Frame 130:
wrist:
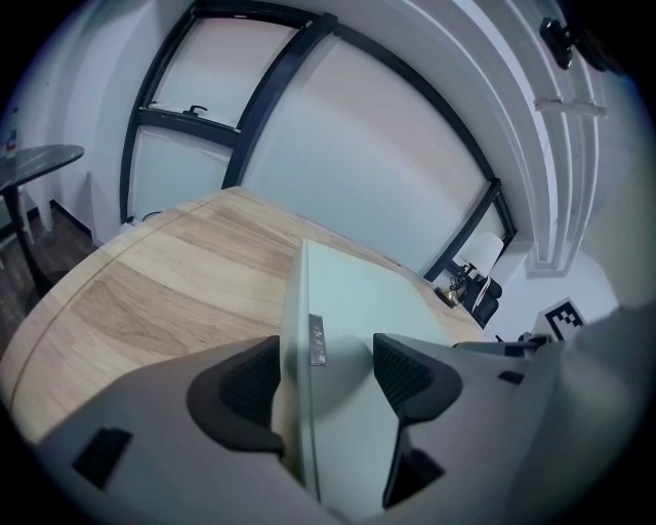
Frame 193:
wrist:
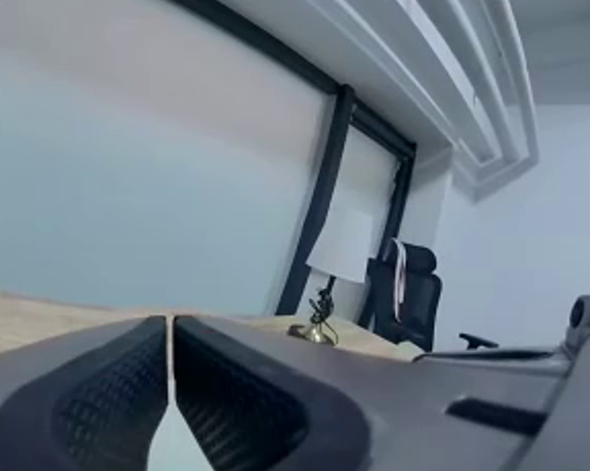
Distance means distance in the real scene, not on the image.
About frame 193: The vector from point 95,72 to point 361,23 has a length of 1.022 m.
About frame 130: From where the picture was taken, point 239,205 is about 0.330 m away.
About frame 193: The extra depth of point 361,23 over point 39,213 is 0.401 m.
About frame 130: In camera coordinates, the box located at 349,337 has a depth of 0.104 m.
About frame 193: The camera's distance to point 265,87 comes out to 1.188 m.
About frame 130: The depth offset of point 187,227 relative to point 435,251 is -0.939 m.
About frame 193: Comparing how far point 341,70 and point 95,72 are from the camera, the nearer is point 95,72.
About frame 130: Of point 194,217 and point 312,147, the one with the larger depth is point 312,147.
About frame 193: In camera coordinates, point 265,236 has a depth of 1.370 m.
